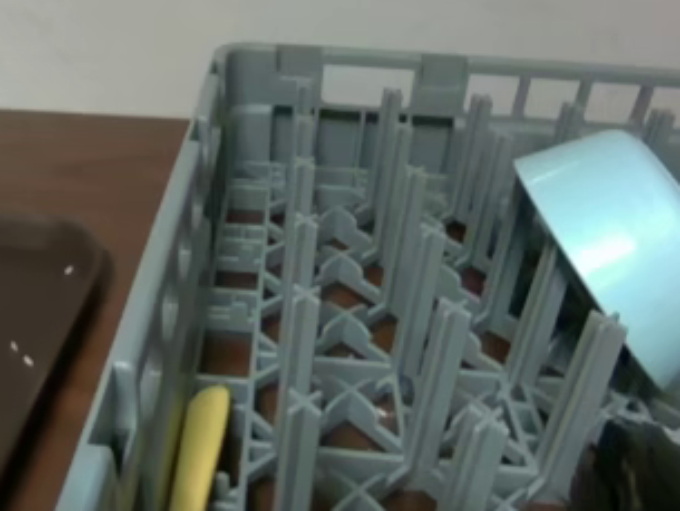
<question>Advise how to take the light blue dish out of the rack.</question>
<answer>Grip it by its rim or wall and lift it up clear of the pegs before moving it sideways.</answer>
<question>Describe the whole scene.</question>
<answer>A grey plastic dish rack with rows of upright pegs sits on a brown wooden surface. A light blue bowl or cup leans among the pegs on the right, and a yellow utensil-like object stands along the left side. Part of a dark brown tray is visible to the left of the rack, and the background is a plain pale surface.</answer>
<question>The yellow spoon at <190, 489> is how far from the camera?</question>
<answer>10.2 inches</answer>
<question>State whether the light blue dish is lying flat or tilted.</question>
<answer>Tilted on its side</answer>
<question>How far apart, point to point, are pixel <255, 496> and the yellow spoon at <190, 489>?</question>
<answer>1.5 inches</answer>
